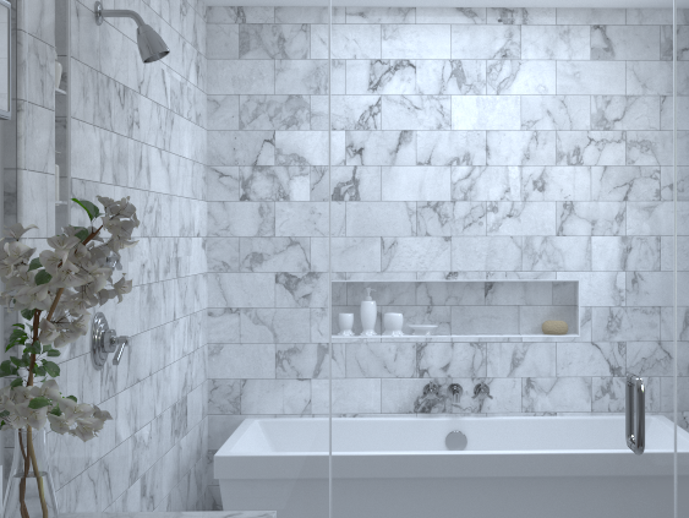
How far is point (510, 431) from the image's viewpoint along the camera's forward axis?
20.7 ft

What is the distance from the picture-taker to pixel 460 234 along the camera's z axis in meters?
6.88

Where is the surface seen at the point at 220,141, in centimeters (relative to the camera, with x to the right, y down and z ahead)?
(-83, -80, 745)

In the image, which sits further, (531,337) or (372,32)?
(372,32)

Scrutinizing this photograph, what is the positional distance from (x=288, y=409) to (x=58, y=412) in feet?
14.7

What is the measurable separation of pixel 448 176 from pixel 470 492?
7.59 feet

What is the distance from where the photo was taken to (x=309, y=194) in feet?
23.5

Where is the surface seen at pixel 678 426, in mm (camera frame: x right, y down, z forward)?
(1931, 971, 6163)

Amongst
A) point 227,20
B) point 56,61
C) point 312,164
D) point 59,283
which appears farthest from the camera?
point 227,20

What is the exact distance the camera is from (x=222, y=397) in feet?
22.2

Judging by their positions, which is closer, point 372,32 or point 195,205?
point 195,205

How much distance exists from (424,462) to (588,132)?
275 cm

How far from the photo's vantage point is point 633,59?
7415 millimetres

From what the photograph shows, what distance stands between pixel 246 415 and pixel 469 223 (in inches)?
72.2

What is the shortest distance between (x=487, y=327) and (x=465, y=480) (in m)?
1.37

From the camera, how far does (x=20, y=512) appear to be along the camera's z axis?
2248 mm

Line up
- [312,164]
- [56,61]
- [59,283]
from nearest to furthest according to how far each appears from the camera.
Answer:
1. [59,283]
2. [56,61]
3. [312,164]

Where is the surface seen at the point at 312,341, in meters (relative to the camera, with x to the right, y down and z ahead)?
(-0.19, 0.50, 6.73)

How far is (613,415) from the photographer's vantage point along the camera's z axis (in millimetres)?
6403

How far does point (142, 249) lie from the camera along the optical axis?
20.3ft

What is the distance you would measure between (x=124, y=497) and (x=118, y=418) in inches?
15.4

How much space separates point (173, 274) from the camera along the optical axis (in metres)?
6.49

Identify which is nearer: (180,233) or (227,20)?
(180,233)
